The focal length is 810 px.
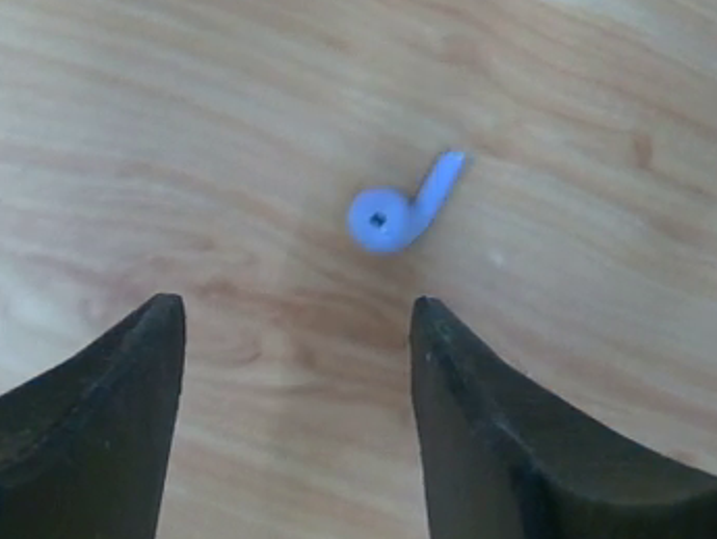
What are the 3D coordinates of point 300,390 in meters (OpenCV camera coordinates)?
(-0.015, 0.031, 0.209)

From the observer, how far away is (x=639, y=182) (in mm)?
208

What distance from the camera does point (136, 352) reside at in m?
0.114

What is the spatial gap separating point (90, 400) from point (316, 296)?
113 mm

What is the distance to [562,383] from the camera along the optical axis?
212 mm

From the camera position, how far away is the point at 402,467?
212 mm

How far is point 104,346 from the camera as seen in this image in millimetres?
116

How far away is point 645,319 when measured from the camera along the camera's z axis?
0.694 feet

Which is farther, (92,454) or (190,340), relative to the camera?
(190,340)

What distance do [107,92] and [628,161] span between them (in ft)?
0.437

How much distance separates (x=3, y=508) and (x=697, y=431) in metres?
0.191

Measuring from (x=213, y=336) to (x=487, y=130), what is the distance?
0.285ft

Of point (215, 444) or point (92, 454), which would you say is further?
point (215, 444)

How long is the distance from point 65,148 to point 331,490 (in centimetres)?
11.0

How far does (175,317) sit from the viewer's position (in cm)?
14.4

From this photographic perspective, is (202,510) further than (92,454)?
Yes

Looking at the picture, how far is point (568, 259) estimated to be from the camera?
20.9 cm

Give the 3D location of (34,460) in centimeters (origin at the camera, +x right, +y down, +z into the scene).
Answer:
(-3.1, 1.8, 7.7)

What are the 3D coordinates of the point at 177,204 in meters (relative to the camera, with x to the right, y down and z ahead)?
(-0.046, -0.016, 0.202)

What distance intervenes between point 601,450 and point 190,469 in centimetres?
14.7

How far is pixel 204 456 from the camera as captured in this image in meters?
0.209
